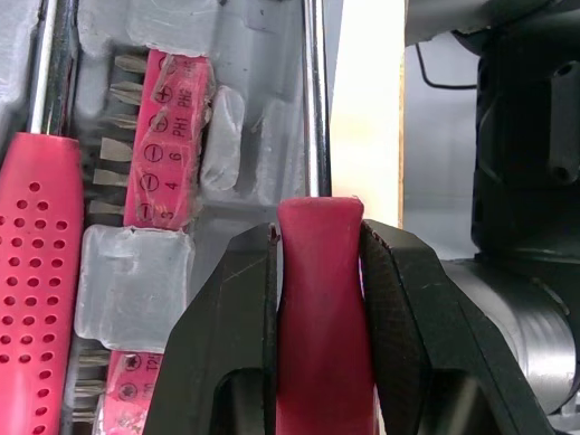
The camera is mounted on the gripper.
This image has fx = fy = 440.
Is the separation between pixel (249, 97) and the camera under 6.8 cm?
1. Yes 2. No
2. No
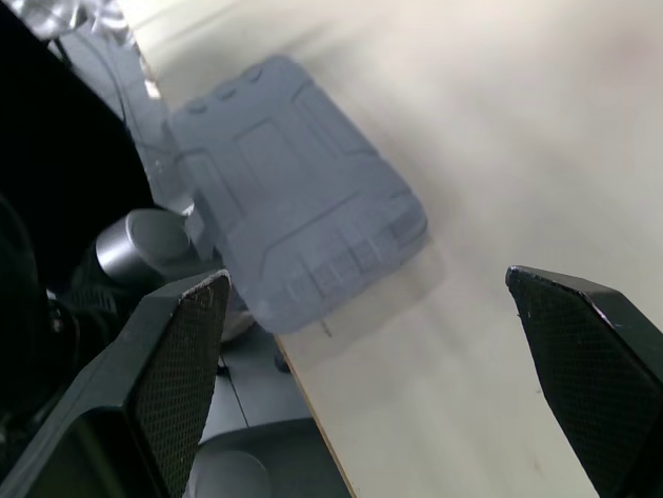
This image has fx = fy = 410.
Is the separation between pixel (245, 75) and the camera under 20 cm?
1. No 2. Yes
1. No
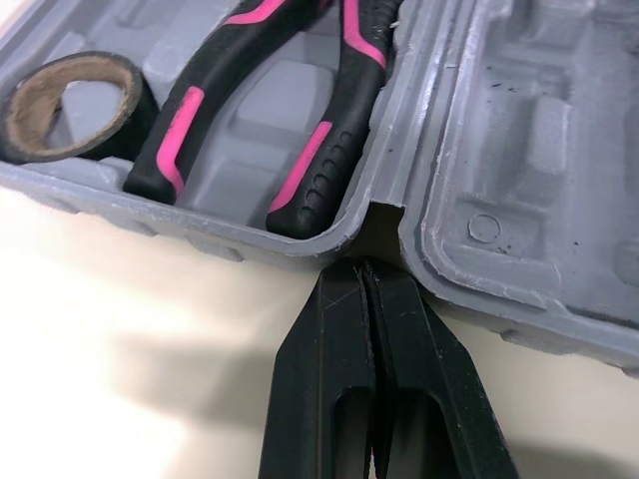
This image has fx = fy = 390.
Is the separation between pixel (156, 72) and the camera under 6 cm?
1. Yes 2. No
2. No
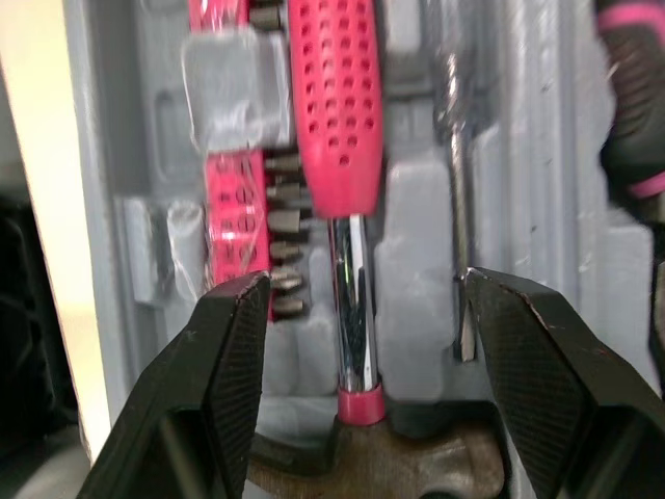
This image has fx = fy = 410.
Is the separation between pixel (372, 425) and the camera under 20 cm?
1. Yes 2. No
1. Yes
